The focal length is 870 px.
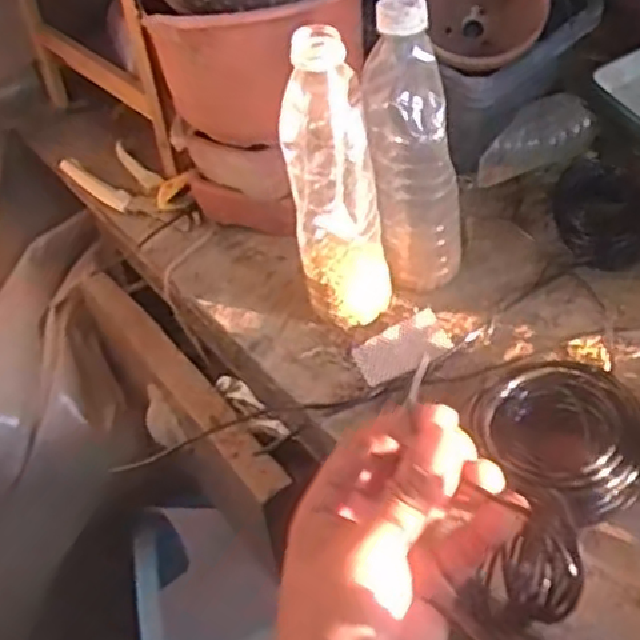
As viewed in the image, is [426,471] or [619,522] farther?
[619,522]

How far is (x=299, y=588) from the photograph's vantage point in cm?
35.3

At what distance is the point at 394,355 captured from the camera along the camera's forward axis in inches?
23.29

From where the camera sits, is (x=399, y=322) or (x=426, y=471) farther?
(x=399, y=322)

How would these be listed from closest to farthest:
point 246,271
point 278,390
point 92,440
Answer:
1. point 278,390
2. point 246,271
3. point 92,440

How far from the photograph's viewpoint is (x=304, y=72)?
0.516 meters

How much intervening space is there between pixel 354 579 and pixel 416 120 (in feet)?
1.009

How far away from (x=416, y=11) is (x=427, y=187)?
11.9 cm

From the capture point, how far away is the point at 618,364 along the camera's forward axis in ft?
1.819

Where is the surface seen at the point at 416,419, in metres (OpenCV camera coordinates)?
(0.040, 0.040, 0.360)

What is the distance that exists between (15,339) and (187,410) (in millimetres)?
211

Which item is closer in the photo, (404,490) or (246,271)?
(404,490)

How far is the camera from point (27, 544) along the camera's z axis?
802 mm

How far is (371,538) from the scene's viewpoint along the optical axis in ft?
1.124

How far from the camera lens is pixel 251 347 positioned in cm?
61.0

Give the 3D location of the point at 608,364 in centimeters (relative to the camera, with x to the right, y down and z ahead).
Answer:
(19.0, 3.0, 56.1)

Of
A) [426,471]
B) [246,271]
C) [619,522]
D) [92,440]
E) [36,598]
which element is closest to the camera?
[426,471]

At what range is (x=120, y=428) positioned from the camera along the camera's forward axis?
0.774 m

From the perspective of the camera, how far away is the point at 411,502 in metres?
0.347

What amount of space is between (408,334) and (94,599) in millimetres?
472

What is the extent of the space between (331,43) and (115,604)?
0.626 meters

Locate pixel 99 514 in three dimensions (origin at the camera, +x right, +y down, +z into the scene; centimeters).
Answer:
(-18.9, 16.7, 80.3)

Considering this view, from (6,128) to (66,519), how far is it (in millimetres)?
356
